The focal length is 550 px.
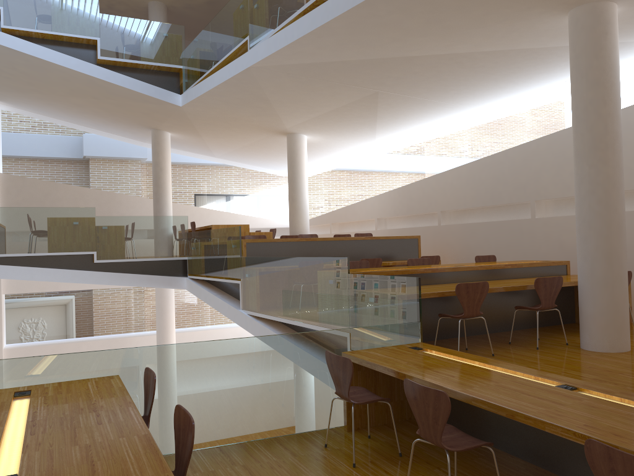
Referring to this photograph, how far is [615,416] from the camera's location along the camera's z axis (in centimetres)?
255

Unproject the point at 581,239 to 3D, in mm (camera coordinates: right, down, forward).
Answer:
(2524, 15, 5249)

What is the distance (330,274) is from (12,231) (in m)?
6.04

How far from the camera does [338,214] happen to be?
45.0 ft

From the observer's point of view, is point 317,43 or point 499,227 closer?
point 317,43

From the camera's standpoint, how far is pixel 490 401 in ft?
9.33

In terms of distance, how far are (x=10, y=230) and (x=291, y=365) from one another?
6892 millimetres

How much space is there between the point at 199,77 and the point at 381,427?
7.15m

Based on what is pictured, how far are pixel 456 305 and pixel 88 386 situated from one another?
4019mm

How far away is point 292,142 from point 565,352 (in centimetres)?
769

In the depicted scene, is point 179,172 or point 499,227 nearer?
point 499,227

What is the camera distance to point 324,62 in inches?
285

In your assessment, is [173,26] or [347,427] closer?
[347,427]

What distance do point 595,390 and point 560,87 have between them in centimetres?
600

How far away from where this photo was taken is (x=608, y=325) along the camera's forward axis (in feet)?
16.6

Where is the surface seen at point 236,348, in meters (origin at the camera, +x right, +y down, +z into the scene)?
(-0.59, 0.81, 4.05)

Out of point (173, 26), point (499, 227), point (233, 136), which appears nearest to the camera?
point (499, 227)

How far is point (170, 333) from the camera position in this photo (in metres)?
12.6

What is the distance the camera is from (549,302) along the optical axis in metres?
5.44

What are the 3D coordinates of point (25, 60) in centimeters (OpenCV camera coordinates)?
(-507, -308, 953)

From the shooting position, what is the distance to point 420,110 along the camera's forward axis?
9.25m

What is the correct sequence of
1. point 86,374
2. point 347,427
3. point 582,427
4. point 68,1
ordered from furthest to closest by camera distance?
point 68,1, point 347,427, point 86,374, point 582,427

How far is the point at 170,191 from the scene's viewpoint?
41.9 ft
